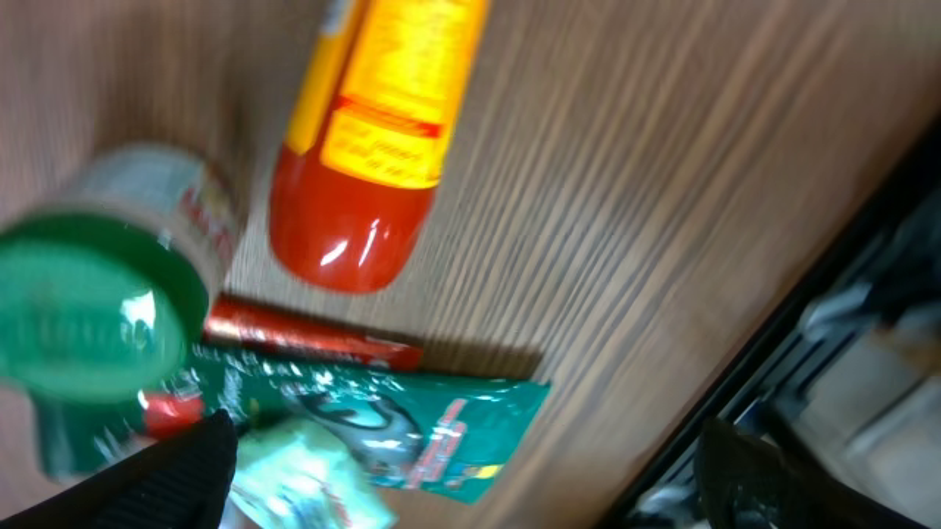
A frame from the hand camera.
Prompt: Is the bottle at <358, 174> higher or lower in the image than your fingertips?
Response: higher

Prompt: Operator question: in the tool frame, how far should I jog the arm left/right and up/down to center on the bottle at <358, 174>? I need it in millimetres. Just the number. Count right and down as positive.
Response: (-35, -34)

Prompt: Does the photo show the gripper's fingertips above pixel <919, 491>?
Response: yes

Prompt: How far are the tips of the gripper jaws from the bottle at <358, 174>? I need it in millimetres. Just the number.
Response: 93

